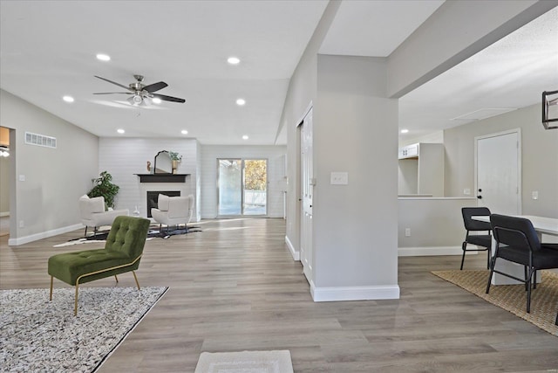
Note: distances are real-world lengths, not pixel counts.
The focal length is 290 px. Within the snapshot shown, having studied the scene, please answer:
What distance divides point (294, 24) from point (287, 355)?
9.58 ft

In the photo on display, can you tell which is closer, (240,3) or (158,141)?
(240,3)

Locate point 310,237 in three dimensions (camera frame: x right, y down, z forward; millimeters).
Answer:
(367, 584, 3365)

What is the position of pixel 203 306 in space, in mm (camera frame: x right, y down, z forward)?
(-720, 1141, 2785)

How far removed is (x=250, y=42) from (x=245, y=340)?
120 inches

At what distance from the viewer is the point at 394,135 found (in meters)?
2.96

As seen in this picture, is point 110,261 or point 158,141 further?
point 158,141

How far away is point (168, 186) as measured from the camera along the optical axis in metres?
8.91

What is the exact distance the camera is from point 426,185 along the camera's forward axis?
683cm

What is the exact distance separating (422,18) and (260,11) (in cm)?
140

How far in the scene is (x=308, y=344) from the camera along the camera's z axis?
2.11m

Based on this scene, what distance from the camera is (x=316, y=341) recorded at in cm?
215

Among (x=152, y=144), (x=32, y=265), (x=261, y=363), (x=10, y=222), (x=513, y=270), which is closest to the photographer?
(x=261, y=363)

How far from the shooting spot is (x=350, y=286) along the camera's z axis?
2945 mm

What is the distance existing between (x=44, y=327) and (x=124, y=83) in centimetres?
383

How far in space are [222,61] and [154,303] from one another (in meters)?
3.09

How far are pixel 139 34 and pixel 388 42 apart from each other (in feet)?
8.64

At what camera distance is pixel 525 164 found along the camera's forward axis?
493cm

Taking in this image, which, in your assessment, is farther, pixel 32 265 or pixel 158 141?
pixel 158 141

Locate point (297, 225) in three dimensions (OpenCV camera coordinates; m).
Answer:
(0.29, 0.61, 4.53)

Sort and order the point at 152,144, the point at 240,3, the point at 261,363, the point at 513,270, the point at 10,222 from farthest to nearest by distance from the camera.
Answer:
the point at 152,144 > the point at 10,222 > the point at 513,270 > the point at 240,3 > the point at 261,363

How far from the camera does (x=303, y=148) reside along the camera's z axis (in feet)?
12.9

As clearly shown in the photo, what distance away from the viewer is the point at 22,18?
118 inches
